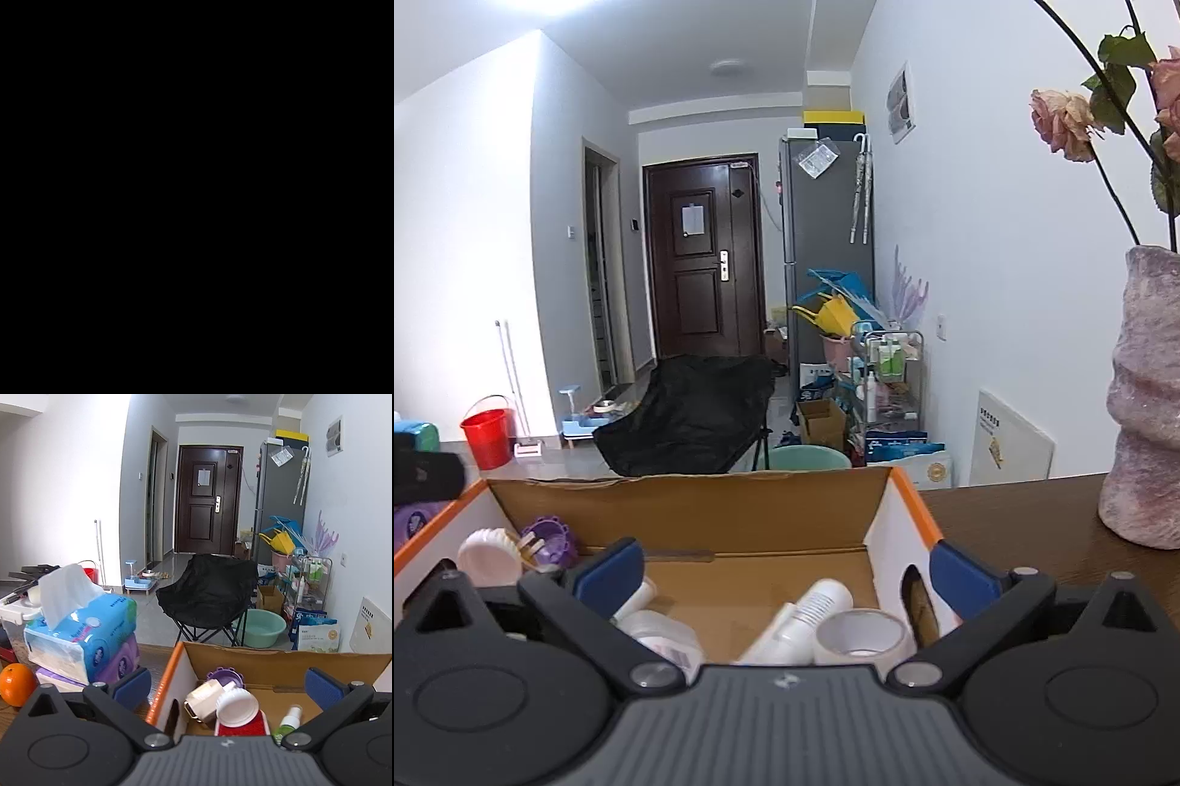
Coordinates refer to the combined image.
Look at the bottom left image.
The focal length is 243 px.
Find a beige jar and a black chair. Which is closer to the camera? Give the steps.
Beige jar: pixel (203, 700), depth: about 25.0 cm
Black chair: pixel (207, 591), depth: about 156.2 cm
Depths: 25.0 < 156.2
Closer to the camera: beige jar
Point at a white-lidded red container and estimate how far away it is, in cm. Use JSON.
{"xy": [236, 707], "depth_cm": 21.2}
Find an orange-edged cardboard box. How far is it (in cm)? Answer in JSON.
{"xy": [217, 651], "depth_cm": 31.3}
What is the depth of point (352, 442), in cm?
126.6
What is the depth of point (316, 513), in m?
2.14
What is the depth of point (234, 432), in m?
3.50
